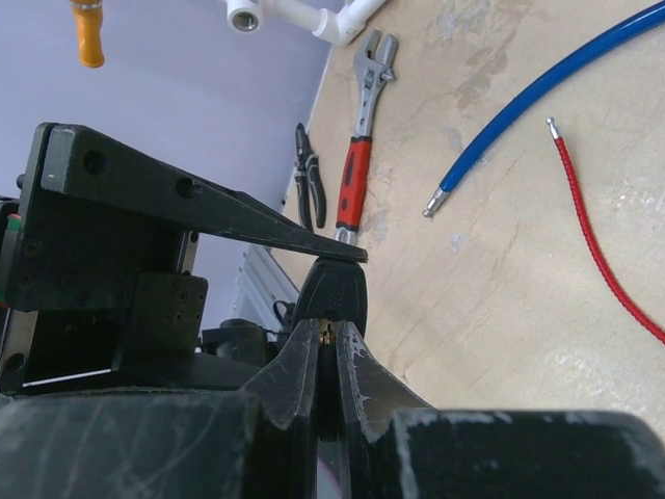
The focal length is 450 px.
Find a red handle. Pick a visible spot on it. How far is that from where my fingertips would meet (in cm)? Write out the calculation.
Where the fingertips would meet: pixel (329, 335), depth ≈ 14.8 cm
Red handle: pixel (353, 189), depth ≈ 51.2 cm
Forward = object depth − fingertip depth = 51.2 − 14.8 = 36.4 cm
Right of the fingertips ≈ 2.2 cm
Down from the fingertips ≈ -10.1 cm
Total distance = √(forward² + right² + down²) = √(36.4² + 2.2² + (-10.1)²) = 37.8 cm
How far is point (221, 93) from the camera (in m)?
0.640
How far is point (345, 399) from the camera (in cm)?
8.1
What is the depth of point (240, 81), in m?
0.645
